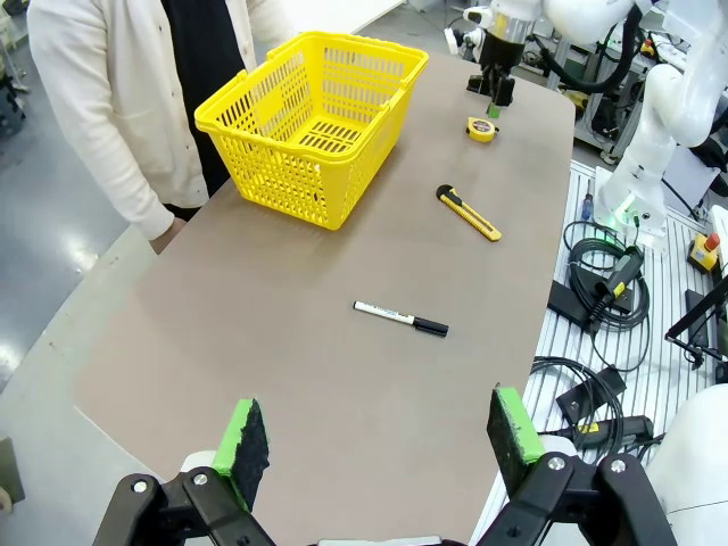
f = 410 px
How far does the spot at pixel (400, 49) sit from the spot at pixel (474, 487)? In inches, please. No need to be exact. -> 28
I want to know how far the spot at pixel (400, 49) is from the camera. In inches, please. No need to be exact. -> 26
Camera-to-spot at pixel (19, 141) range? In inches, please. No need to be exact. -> 89
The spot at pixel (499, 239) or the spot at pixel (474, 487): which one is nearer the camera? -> spot at pixel (474, 487)
